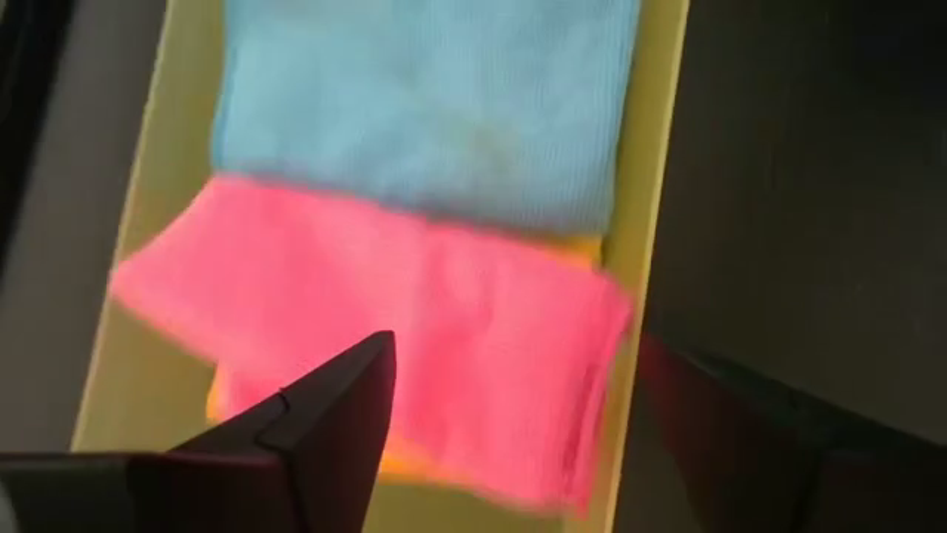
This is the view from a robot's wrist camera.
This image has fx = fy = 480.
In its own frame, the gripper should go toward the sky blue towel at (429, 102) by 1 inch to the left and 2 inches up.
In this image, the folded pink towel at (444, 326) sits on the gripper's left.
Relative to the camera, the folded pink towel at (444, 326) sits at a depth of 6 inches.
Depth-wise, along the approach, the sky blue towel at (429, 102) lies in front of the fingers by 3 inches.
